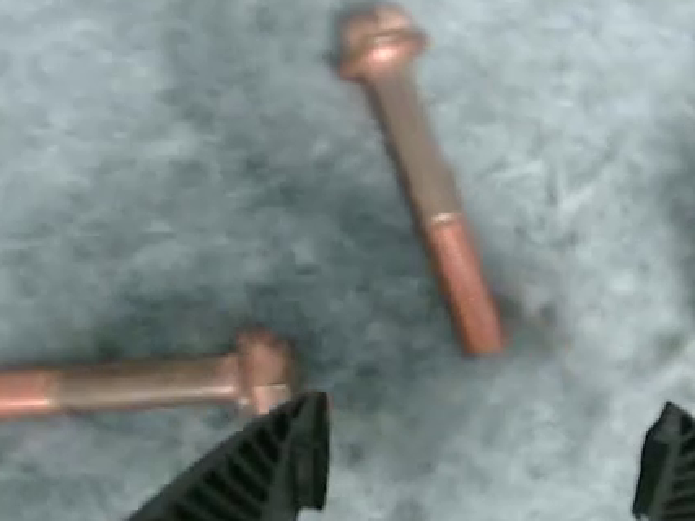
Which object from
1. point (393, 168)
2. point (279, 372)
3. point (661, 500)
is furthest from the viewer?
point (393, 168)

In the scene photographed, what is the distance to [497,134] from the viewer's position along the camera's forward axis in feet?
0.516

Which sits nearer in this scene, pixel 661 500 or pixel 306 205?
pixel 661 500

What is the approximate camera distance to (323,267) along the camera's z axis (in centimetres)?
15.3

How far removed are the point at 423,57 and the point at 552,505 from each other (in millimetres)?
98

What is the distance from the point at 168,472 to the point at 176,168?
62mm

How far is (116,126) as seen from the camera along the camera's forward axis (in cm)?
16.1

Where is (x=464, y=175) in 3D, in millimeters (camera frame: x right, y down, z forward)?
(25, -18, 156)

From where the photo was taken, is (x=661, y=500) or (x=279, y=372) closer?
(x=661, y=500)

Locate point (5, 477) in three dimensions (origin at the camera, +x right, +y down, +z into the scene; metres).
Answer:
(-0.066, 0.042, 0.147)

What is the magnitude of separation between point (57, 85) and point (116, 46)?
0.015 meters

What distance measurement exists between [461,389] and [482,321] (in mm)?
15

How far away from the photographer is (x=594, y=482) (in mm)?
141

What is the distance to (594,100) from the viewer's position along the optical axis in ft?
0.519

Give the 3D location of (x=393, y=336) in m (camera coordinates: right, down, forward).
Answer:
(0.009, 0.016, 0.149)

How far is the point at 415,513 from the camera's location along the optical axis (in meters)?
0.142

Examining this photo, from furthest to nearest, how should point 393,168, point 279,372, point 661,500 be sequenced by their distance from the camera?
point 393,168 → point 279,372 → point 661,500

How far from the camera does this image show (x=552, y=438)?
5.65 inches

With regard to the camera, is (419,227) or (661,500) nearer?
(661,500)

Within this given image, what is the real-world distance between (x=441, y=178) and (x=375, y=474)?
0.199 ft

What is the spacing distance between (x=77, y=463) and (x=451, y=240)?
86 millimetres

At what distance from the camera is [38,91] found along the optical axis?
0.535 ft

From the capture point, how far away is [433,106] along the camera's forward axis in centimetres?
15.9
